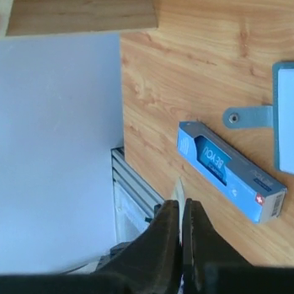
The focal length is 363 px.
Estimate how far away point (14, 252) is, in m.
0.758
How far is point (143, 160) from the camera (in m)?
0.658
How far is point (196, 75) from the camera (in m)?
0.454
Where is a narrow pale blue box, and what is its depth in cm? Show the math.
Position in the image: (232, 171)
Opposite edges: (214, 187), (240, 154)
Apparent span = sqrt((240 - 214)**2 + (187 - 154)**2) = 42 px
Physical span ~ 4.7 cm
Depth = focal length * physical span / apparent span = 363 * 4.7 / 42 = 40.6 cm
